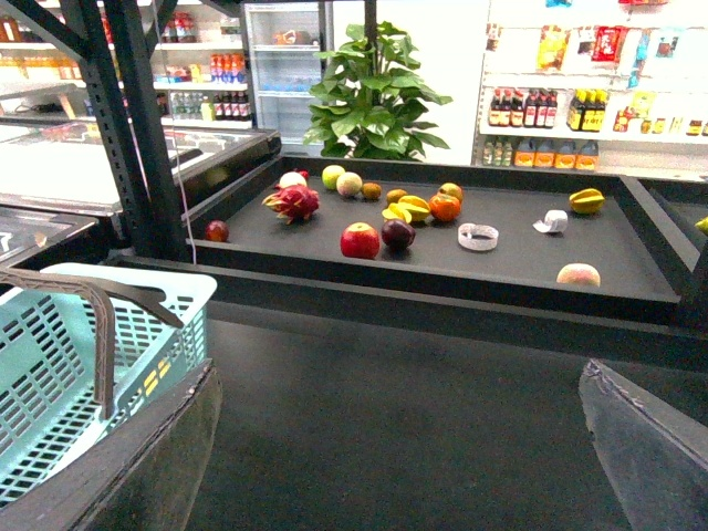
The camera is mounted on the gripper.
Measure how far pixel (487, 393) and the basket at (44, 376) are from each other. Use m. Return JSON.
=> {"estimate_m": 0.690}
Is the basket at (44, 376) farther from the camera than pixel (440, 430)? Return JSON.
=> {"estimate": false}
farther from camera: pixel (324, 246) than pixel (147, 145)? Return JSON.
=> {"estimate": true}
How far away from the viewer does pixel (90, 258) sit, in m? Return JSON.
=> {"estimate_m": 0.958}
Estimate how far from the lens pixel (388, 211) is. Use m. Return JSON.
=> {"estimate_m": 1.196}
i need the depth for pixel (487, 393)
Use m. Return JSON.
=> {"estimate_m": 0.682}
